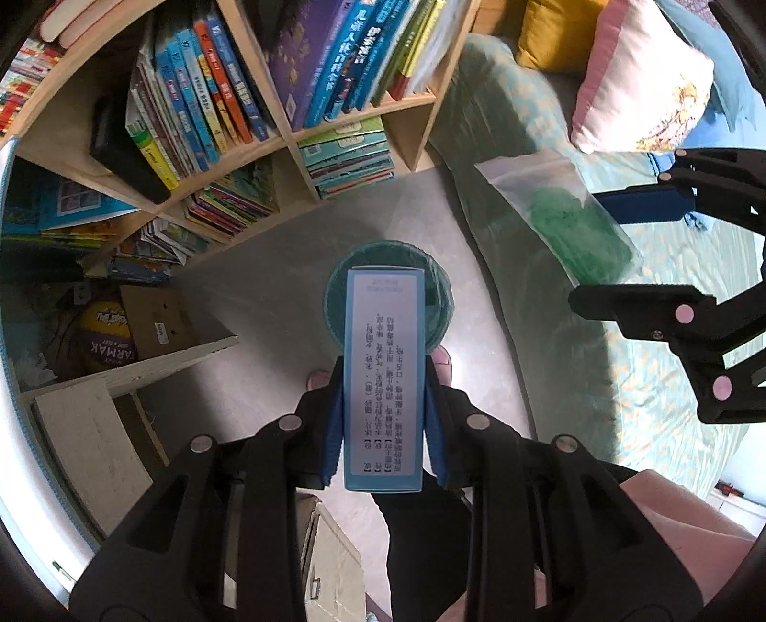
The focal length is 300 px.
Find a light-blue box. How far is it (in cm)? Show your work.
Location: (384, 350)
Edge pixels: (344, 378), (424, 380)
Size in pixels = √((424 - 344)² + (380 - 378)²) = 80 px
Physical size ≈ 2.7 cm
Distance = focal length · physical size / size in pixels = 300 · 2.7 / 80 = 10.1 cm
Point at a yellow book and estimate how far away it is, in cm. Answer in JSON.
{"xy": [413, 57], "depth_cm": 33.2}
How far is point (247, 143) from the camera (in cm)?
41.8
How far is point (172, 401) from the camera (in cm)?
73.7
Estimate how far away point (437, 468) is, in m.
0.071
